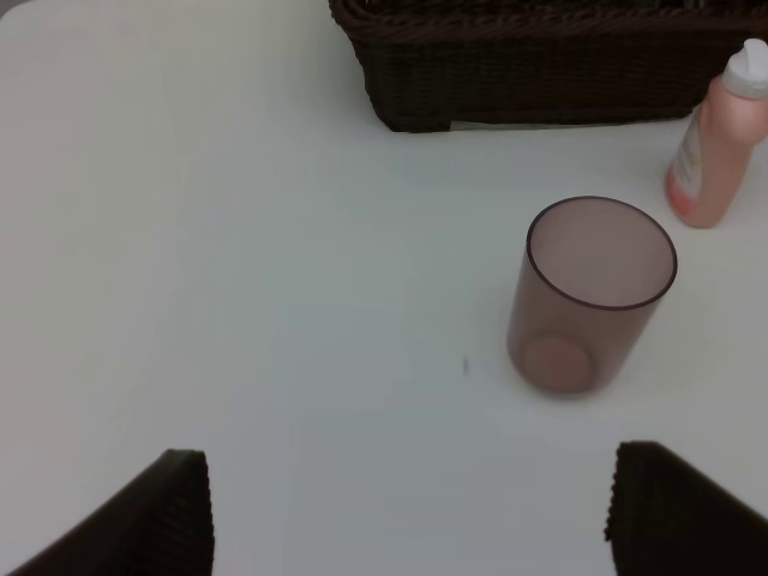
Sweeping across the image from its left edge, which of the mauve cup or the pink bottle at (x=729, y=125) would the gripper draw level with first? the mauve cup
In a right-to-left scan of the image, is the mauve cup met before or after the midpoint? before
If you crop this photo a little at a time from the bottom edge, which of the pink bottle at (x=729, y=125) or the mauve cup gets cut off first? the mauve cup
